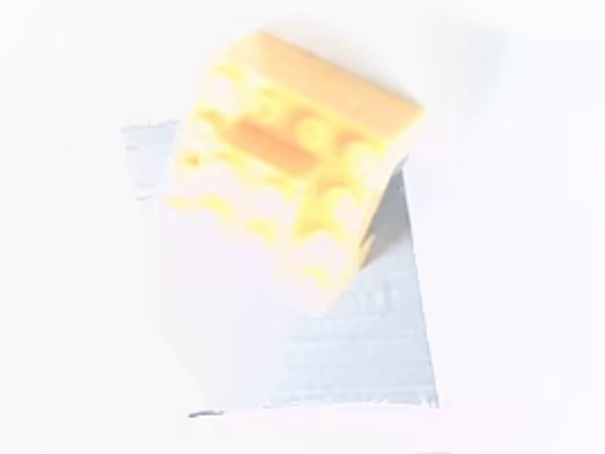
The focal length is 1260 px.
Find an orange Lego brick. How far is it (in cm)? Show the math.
Location: (288, 147)
Endpoints: (187, 121), (373, 209)
Size in the image = √((373 − 187)² + (209 − 121)²) = 206 px
True size ≈ 3.2 cm
Depth = focal length × true size ÷ size in the image = 1260 × 3.2 ÷ 206 = 19.6 cm
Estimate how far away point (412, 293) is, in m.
0.219
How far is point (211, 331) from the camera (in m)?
0.238
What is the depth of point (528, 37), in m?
0.195
